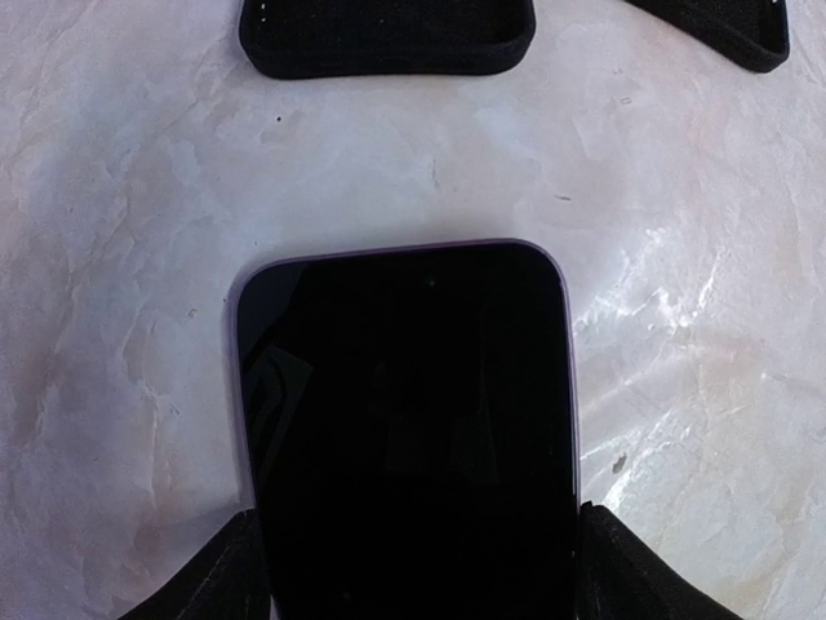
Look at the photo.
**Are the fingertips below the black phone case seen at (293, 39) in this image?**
Yes.

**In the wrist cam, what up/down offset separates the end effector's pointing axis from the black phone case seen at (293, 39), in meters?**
Roughly 0.106 meters up.

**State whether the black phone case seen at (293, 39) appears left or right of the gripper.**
From what I can see, left.

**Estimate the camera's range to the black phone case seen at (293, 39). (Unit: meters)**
About 0.102 meters.

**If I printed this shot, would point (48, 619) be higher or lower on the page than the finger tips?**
In the shot, point (48, 619) appears lower than the finger tips.

